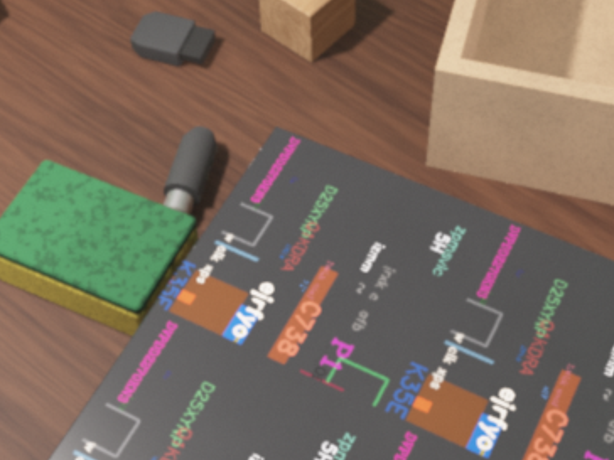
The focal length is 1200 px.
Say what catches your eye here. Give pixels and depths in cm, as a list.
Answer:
- plug (191, 169): 59.7 cm
- sponge (90, 245): 55.8 cm

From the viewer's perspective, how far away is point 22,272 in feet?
1.848

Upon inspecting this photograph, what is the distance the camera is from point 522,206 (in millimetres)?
603

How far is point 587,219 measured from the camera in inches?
23.53

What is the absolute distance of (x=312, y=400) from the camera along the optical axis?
0.479 m

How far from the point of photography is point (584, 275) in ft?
1.668

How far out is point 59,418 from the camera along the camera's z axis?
1.785 ft
